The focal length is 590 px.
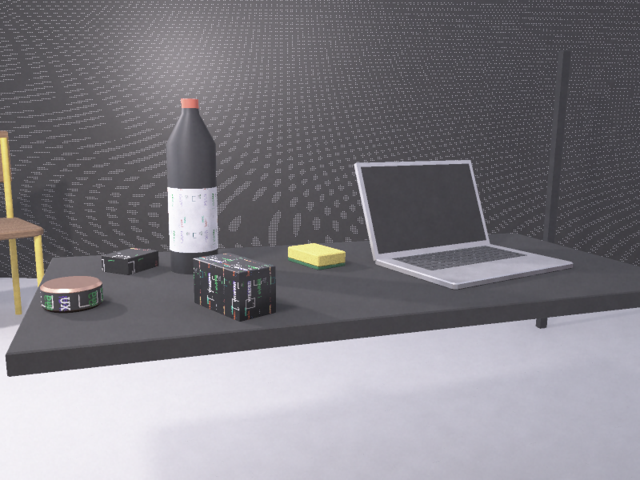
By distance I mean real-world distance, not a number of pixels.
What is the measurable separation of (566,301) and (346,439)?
0.944 metres

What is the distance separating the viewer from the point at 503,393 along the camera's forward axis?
200.8cm

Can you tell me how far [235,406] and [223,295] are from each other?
115.7cm

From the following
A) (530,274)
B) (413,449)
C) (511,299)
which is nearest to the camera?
(511,299)

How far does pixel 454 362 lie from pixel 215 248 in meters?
1.450

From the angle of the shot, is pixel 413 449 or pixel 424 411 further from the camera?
pixel 424 411

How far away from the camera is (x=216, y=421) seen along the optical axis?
1794 millimetres

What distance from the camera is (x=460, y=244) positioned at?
4.195ft

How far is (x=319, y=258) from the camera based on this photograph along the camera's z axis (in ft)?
3.629

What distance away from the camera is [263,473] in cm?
152.7

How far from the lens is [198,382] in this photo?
2.061m

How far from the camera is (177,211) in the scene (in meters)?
1.052

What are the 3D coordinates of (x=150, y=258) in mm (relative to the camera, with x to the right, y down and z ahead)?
(-317, 35, 1107)

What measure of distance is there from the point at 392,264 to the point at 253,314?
37.5 centimetres

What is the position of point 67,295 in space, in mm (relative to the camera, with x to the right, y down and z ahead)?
(-356, 78, 833)

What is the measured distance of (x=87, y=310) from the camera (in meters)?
0.855

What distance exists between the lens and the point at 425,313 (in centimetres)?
86.5

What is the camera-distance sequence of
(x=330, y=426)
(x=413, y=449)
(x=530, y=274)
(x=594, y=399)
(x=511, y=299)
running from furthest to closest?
(x=594, y=399) → (x=330, y=426) → (x=413, y=449) → (x=530, y=274) → (x=511, y=299)

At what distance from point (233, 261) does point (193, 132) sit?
29.2cm

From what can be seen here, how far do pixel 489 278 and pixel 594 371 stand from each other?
144.6 centimetres

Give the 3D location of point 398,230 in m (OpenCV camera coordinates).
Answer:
(0.160, -0.019, 1.199)

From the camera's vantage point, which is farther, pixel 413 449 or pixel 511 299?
pixel 413 449

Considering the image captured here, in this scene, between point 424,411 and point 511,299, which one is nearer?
point 511,299
